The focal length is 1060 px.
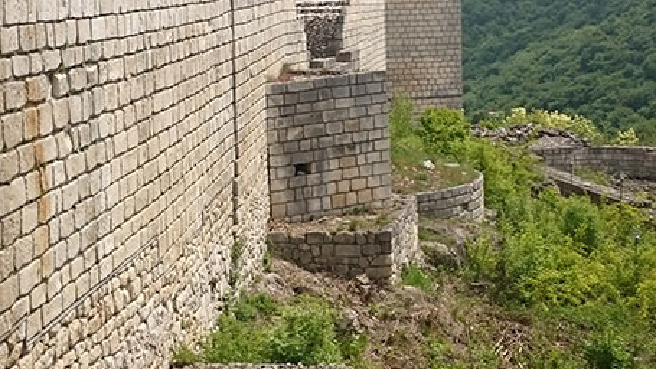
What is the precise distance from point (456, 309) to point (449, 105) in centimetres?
1370

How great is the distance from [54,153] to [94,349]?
4.55ft

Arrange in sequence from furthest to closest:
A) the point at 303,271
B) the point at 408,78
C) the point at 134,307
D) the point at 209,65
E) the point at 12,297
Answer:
the point at 408,78, the point at 303,271, the point at 209,65, the point at 134,307, the point at 12,297

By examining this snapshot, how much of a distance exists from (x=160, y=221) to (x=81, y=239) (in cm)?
169

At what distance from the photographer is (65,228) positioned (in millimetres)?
6194

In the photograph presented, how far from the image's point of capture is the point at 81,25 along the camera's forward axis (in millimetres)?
6363

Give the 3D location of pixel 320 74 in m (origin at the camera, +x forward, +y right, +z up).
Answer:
(13.76, -0.10, 1.44)

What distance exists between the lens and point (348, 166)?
12.9 m

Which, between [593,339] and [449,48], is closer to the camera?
[593,339]

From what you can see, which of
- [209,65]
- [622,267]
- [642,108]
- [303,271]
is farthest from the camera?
[642,108]

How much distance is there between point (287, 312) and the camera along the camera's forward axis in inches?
410

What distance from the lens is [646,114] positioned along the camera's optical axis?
52.9 m

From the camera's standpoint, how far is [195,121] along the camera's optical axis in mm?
9270

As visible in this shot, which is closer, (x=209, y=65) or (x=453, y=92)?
(x=209, y=65)

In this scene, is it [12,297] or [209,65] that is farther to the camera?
[209,65]

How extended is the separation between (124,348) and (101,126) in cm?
154

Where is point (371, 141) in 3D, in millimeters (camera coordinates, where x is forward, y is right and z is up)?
(12928, 520, 525)

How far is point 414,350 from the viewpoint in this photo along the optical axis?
35.3ft

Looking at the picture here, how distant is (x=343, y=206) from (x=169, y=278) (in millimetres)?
4903

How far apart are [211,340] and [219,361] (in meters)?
0.35

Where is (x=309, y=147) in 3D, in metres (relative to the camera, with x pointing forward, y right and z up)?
(12.61, -0.23, 0.44)

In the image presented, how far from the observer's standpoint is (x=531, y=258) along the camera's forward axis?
545 inches

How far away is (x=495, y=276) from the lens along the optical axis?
1375cm
